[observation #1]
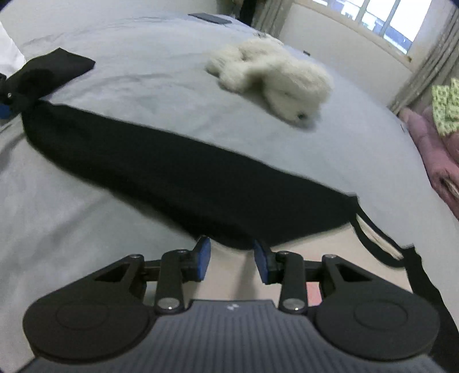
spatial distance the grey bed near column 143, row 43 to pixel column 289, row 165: 56.4 cm
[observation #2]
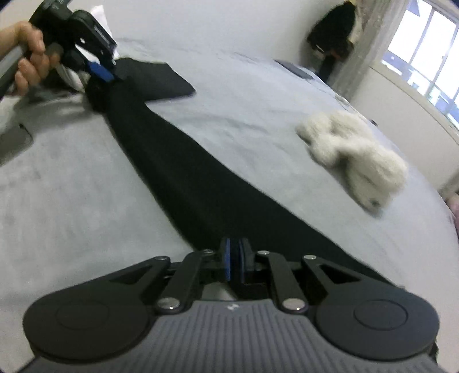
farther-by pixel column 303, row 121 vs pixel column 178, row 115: 20.8 cm
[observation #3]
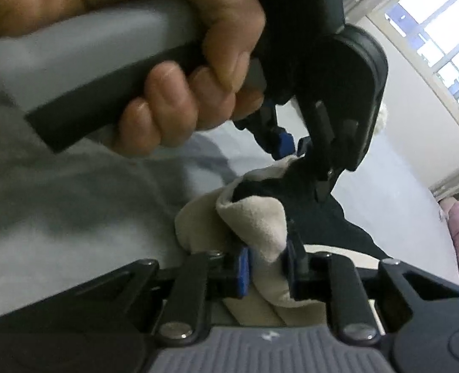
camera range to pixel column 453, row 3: 178.4 cm
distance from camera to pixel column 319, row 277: 9.2 cm
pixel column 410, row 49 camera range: 201.0 cm
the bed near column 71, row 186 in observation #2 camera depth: 19.4 cm
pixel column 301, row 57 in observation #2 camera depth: 212.6 cm
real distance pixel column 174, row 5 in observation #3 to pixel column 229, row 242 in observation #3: 10.6 cm
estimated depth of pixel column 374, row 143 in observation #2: 37.8 cm
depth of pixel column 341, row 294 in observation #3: 7.1 cm
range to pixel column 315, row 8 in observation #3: 10.6 cm
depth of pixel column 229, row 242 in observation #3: 14.8 cm
